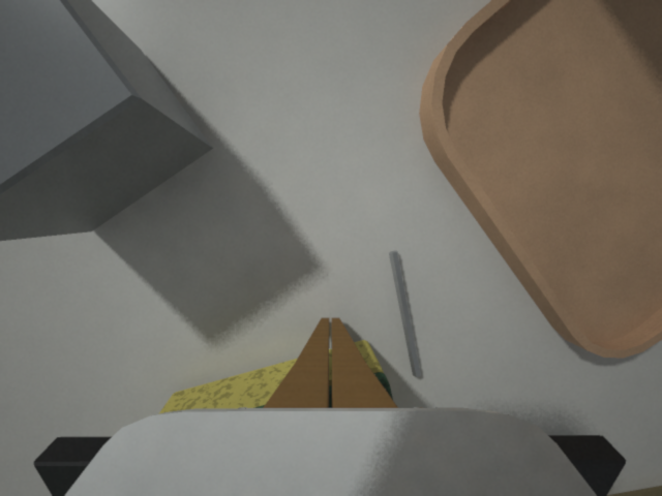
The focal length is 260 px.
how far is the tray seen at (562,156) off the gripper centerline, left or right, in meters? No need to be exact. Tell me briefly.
0.10 metres right, more or less.
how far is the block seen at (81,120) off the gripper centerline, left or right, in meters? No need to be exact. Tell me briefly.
0.05 metres left, more or less.
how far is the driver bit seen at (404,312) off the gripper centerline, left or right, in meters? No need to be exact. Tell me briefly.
0.03 metres right, more or less.
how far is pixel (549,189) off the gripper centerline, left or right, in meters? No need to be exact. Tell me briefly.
0.10 metres right, more or less.
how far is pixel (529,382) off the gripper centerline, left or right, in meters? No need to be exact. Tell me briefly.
0.10 metres right, more or less.
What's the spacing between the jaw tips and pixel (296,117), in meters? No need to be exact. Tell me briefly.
roughly 0.08 metres
